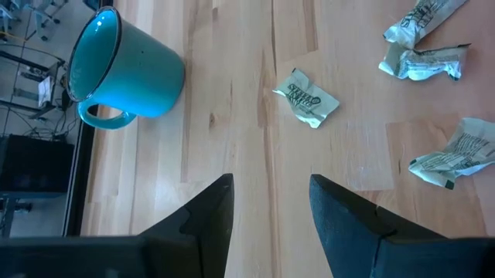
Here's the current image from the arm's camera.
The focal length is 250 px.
Between the crinkled packet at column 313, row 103 and the teal cup, which is tinier in actual size?
crinkled packet
Could you check if the crinkled packet is to the left or right of the teal cup in this image?
right
